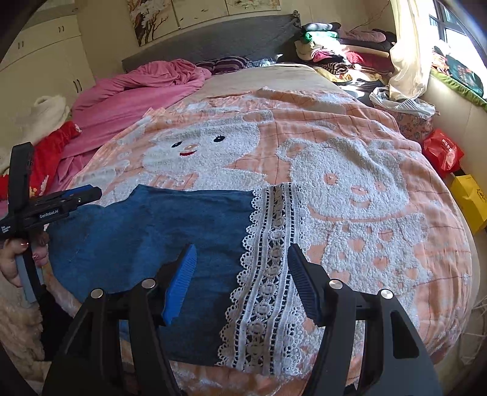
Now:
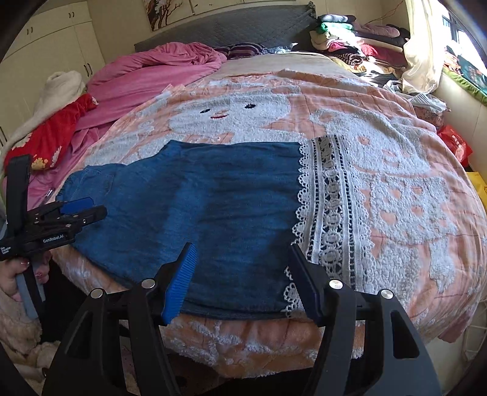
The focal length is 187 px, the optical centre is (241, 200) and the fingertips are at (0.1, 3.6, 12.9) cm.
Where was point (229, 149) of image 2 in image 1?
[185, 201]
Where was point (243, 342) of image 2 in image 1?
[197, 377]
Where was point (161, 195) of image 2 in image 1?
[127, 247]
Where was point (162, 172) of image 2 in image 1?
[129, 222]
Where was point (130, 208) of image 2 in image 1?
[102, 257]
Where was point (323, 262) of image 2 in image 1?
[250, 331]
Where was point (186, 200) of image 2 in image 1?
[146, 255]
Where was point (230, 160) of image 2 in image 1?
[185, 215]
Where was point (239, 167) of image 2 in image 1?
[192, 222]
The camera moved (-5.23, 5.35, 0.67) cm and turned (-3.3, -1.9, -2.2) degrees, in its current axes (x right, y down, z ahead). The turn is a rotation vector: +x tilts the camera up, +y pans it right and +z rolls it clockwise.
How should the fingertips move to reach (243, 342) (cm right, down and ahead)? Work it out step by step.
Same point in image 1: (197, 377)
Lens distortion: too large to triangulate
Depth ≈ 13.3 cm
Right of the camera ≈ 0.2 cm
Down from the camera ≈ 12.8 cm
Offset = (right, down, depth) - fingertips = (0.2, 12.8, 13.3) - (0.1, 3.6, 12.9) = (0.1, 9.2, 0.4) cm
Between the fingers? no
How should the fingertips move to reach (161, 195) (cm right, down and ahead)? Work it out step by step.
Same point in image 1: (127, 247)
Lens distortion: too large to triangulate
Depth ≈ 22.6 cm
Right of the camera ≈ -10.4 cm
Down from the camera ≈ -0.7 cm
Offset = (right, down, depth) - fingertips = (-10.4, -0.7, 22.6) - (0.1, 3.6, 12.9) = (-10.5, -4.3, 9.7) cm
Between the fingers? no
